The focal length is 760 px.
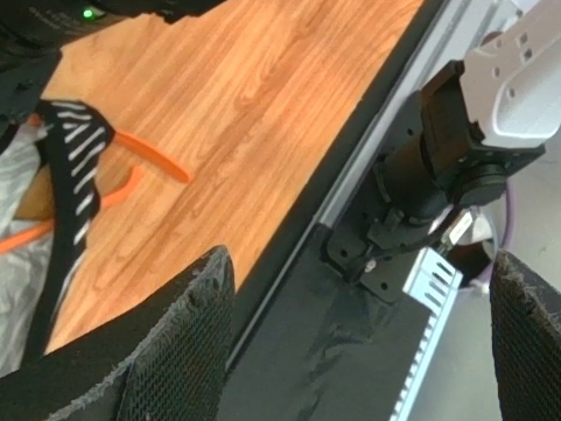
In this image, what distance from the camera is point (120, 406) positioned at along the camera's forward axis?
0.084 m

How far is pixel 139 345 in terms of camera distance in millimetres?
98

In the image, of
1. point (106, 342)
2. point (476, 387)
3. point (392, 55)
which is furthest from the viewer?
point (392, 55)

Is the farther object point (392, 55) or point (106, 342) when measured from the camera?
point (392, 55)

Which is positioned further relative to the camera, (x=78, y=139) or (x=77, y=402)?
(x=78, y=139)

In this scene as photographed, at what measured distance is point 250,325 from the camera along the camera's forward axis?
0.517m

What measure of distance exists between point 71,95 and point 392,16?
322 mm

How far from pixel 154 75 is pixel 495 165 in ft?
0.819

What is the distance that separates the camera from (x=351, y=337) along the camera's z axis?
54.7 centimetres

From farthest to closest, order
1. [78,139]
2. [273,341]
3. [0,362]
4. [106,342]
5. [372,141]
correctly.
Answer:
[372,141], [273,341], [78,139], [0,362], [106,342]

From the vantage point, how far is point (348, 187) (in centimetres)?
59.8

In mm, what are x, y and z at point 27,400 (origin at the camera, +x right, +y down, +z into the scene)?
(-25, 19, 80)

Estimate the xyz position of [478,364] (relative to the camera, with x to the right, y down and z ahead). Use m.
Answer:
(0.159, 0.122, 0.595)

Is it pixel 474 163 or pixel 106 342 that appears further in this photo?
pixel 474 163

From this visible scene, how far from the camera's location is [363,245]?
57.3 centimetres

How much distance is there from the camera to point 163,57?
1.842 ft

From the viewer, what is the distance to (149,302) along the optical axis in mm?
114

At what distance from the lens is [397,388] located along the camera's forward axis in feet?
1.805

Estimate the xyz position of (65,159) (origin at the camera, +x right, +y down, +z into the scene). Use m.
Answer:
(-0.128, -0.032, 0.472)

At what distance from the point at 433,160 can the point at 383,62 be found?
0.609 ft

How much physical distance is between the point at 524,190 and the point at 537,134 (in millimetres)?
243

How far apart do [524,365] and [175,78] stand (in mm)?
476

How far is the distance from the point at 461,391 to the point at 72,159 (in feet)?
1.084
